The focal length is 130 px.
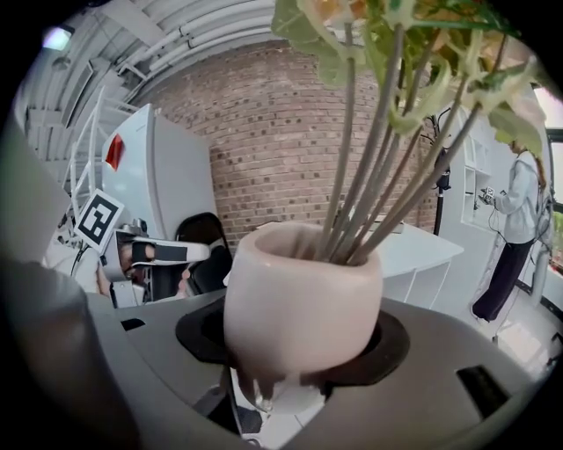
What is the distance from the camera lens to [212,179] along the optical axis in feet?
3.097

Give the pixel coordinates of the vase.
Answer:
(298, 308)

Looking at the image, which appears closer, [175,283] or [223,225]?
[175,283]

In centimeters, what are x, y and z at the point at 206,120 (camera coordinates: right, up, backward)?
(-64.0, 83.5, -82.0)

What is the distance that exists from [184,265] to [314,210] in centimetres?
91.3

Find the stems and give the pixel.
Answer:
[378, 157]

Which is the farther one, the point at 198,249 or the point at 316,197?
the point at 316,197

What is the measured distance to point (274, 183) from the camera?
0.937 metres

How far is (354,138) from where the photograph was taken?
2.701ft

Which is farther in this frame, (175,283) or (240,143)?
(240,143)

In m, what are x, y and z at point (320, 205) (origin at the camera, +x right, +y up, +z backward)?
(0.260, 0.140, -0.963)

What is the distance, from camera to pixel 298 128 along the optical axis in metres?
0.829

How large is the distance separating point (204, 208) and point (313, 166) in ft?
2.613

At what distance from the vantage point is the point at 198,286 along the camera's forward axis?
579 millimetres

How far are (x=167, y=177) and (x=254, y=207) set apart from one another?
1.993 ft

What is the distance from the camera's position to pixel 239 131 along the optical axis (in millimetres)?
844

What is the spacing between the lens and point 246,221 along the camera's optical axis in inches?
40.08

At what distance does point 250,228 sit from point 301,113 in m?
0.955

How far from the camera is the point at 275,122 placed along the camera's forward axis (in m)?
0.822
